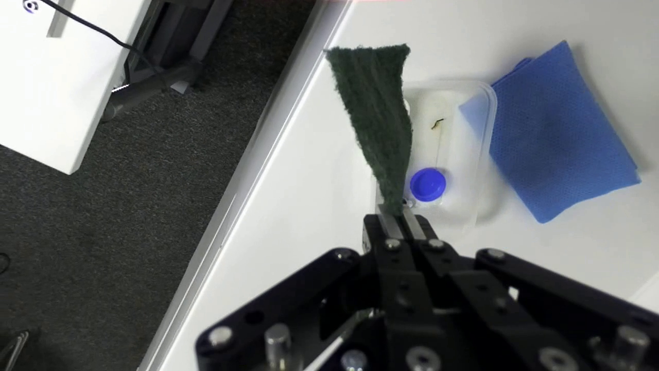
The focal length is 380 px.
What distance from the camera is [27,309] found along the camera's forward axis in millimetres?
1551

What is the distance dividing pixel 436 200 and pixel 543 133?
0.133 metres

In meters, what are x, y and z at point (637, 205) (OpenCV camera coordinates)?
(0.386, 0.024, 0.474)

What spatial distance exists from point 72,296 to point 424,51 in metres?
1.749

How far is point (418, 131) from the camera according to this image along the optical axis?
1.335ft

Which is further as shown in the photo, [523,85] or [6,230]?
[6,230]

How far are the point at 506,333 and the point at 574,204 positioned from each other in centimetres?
44.7

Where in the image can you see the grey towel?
(378, 108)

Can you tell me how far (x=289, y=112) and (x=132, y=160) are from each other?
1132 mm

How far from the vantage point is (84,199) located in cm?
138.0

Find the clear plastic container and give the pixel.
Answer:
(455, 154)

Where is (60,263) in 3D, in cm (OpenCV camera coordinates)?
(-105.8, 29.9, 147.9)

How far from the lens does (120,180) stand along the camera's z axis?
53.71 inches

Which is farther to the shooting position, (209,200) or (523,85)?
(209,200)

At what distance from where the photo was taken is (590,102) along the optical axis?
1.232 ft

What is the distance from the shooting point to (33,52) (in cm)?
47.7

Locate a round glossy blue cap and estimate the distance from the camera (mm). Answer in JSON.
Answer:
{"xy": [428, 184], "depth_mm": 432}

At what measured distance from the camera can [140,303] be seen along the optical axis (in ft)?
5.236

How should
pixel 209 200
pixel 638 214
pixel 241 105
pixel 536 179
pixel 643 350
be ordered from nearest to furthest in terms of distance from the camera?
1. pixel 643 350
2. pixel 536 179
3. pixel 638 214
4. pixel 241 105
5. pixel 209 200

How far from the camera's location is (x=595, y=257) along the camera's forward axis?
0.503 m
